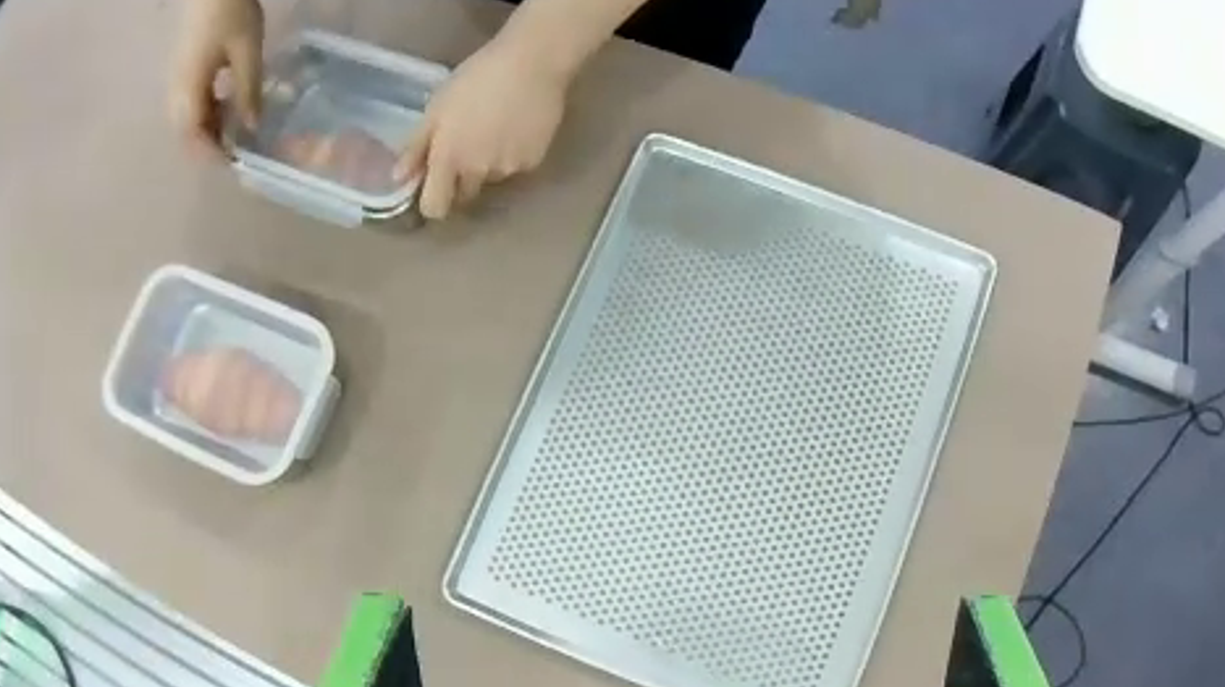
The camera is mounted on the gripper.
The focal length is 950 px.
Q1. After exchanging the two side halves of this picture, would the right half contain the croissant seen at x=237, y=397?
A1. yes

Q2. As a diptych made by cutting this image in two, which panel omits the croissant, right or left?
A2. right

